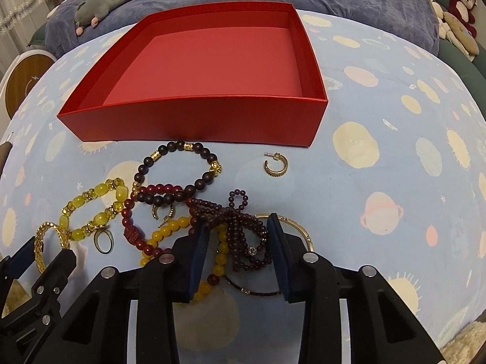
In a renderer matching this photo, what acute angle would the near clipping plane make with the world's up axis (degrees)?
about 66 deg

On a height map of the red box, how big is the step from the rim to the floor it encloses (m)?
about 0.049 metres

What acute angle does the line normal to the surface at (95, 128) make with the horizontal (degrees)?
about 1 deg

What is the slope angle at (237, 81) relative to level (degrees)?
about 1 deg

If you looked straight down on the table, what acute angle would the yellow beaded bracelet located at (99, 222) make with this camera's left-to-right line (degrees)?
about 24 deg

